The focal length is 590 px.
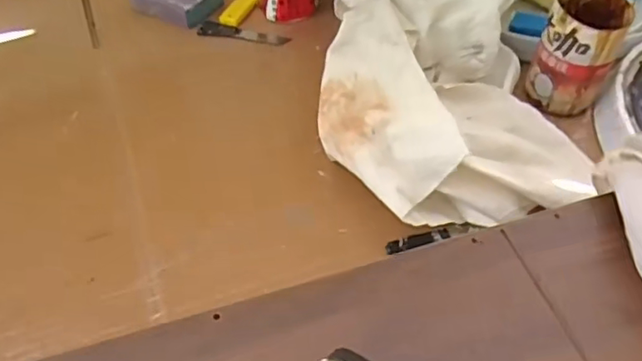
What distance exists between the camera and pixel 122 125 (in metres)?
0.59

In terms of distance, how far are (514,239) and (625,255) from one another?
70mm

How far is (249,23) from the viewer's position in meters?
0.70

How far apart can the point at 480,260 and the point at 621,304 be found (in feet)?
0.28

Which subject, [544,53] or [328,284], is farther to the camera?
[544,53]

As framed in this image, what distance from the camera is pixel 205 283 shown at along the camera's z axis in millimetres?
467

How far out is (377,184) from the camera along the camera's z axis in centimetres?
46.7

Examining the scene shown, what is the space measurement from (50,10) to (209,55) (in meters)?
0.23

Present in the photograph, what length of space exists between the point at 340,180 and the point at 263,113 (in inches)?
4.63

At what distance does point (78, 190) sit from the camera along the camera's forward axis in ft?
1.75

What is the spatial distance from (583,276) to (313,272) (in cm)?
19.9

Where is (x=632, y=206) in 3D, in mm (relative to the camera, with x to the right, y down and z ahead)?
(200, 17, 380)

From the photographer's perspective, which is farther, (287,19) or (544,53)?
(287,19)

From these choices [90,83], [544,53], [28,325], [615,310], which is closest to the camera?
[615,310]

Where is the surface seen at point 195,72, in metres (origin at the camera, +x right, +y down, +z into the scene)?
(-0.137, -0.117, 0.644)

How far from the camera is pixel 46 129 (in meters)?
0.58

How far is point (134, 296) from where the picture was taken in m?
0.46

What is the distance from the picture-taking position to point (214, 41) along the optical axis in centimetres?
67.7

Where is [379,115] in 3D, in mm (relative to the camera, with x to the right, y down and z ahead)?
(49, -54, 492)

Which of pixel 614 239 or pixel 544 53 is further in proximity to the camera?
pixel 544 53

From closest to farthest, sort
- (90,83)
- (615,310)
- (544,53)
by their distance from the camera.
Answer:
1. (615,310)
2. (544,53)
3. (90,83)

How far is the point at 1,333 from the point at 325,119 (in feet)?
0.99

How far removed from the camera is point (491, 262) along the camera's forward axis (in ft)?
1.26
